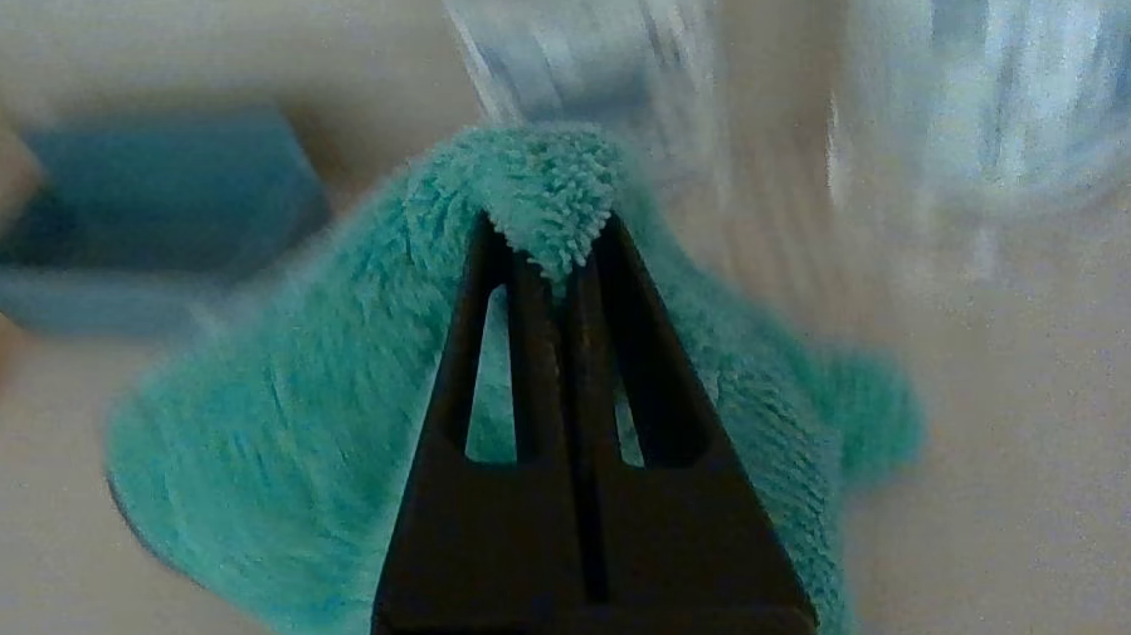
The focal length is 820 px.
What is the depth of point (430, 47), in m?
0.24
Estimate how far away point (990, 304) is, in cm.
19.3
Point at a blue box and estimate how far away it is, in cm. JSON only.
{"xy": [150, 213], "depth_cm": 28.0}
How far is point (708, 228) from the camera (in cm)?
22.9
